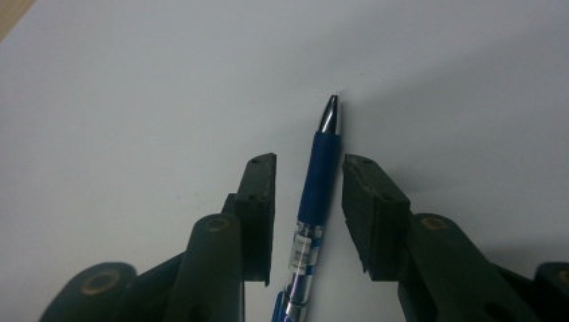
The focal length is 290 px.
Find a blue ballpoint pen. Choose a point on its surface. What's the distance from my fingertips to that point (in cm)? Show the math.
Where the fingertips would meet: pixel (306, 177), depth ≈ 11.2 cm
Blue ballpoint pen: pixel (313, 201), depth ≈ 12.0 cm
Forward = object depth - fingertip depth = 12.0 - 11.2 = 0.8 cm
Right of the fingertips ≈ 0.3 cm
Down from the fingertips ≈ 1.0 cm
Total distance = sqrt(forward^2 + right^2 + down^2) = sqrt(0.8^2 + 0.3^2 + 1.0^2) = 1.3 cm
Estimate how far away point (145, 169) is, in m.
0.184
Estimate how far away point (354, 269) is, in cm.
11.9
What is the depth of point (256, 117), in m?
0.144
